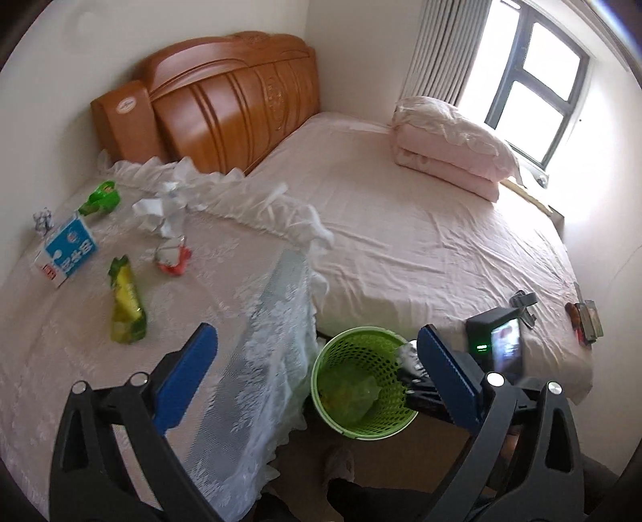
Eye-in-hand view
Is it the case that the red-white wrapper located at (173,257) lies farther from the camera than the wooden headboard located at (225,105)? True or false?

False.

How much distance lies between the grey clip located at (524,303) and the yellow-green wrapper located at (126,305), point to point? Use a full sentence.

Measured in 3D, the distance from the grey clip located at (524,303) to the yellow-green wrapper located at (126,305) is 42.1 inches.

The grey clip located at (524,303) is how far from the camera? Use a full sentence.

From the lens, the grey clip located at (524,303) is about 25.9 inches away.

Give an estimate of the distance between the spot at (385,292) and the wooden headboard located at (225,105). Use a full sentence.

The distance separating the spot at (385,292) and the wooden headboard located at (225,105) is roughly 31.0 inches.

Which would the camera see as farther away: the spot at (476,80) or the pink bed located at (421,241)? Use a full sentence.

Ranking the spot at (476,80) and the pink bed located at (421,241) by depth, the farther comes out as the spot at (476,80).

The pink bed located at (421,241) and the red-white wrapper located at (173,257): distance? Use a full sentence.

Measured in 3D, the distance from the pink bed located at (421,241) to the red-white wrapper located at (173,257) is 31.1 inches.

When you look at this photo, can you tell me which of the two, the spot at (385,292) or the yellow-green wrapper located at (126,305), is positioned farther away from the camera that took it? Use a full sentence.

Between the yellow-green wrapper located at (126,305) and the spot at (385,292), the one that lies farther from the camera is the spot at (385,292).

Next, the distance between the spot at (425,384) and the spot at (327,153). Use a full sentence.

The distance of the spot at (425,384) from the spot at (327,153) is about 44.0 inches.

